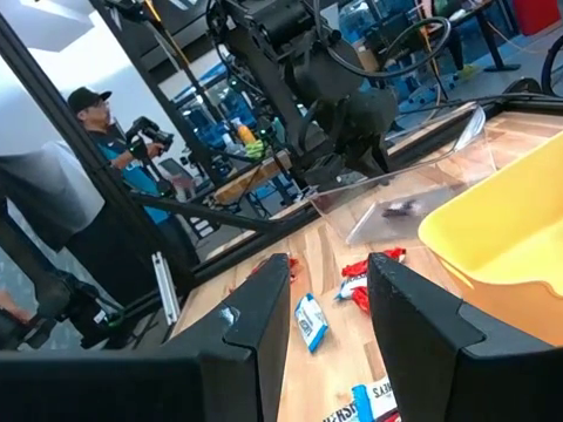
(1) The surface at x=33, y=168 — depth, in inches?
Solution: 118.5 inches
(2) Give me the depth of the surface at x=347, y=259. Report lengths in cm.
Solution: 54.6 centimeters
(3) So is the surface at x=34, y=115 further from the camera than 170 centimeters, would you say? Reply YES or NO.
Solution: YES
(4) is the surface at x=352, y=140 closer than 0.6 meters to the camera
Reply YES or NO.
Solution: YES
